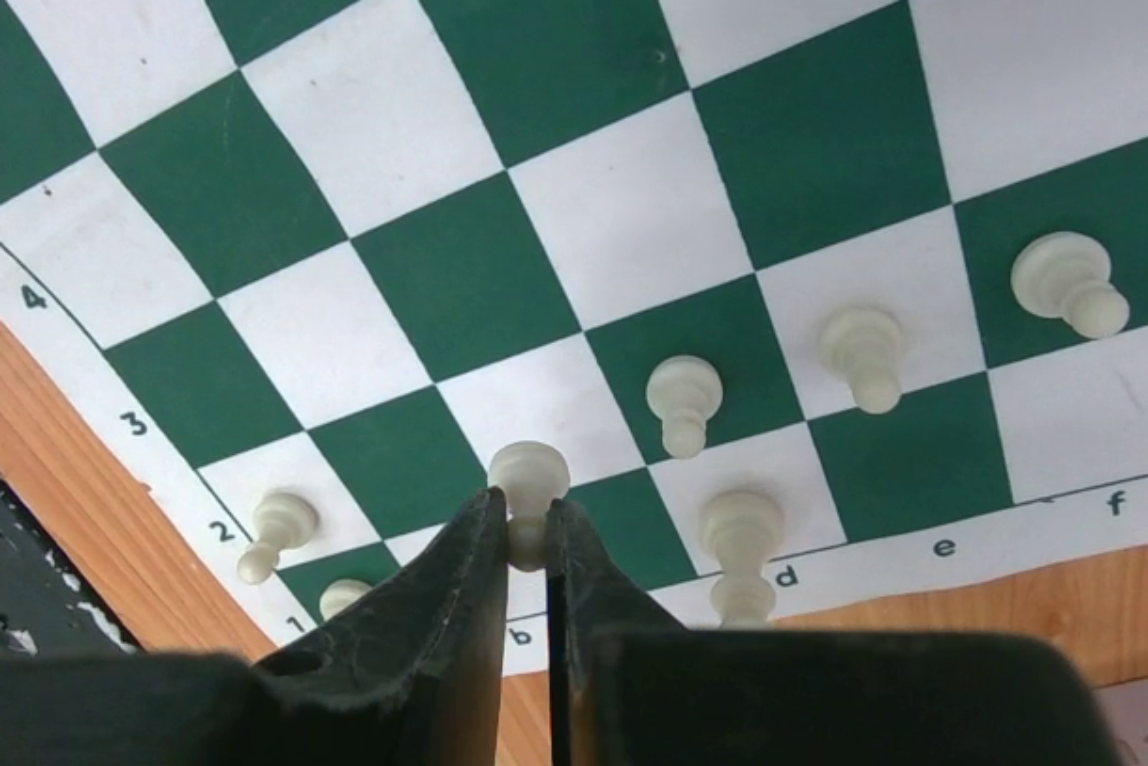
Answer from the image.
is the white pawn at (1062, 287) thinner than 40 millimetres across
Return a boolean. true
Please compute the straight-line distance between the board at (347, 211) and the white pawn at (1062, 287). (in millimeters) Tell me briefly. About 137 millimetres apart.
